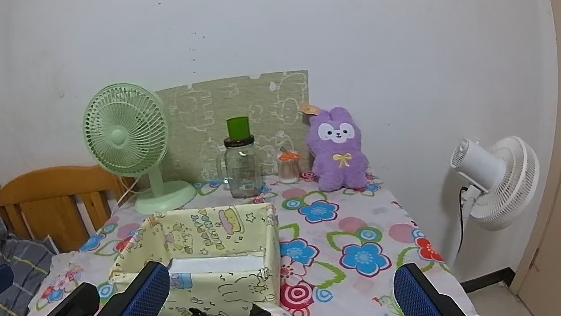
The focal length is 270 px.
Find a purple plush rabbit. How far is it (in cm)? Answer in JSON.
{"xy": [339, 149], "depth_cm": 62.3}
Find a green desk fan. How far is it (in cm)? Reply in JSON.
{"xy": [129, 138], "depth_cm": 49.6}
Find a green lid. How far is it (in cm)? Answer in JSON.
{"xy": [239, 129], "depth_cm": 59.5}
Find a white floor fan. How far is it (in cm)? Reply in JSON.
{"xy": [493, 180], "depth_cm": 58.4}
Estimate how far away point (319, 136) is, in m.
0.648
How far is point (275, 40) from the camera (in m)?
0.634
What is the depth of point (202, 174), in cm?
77.5
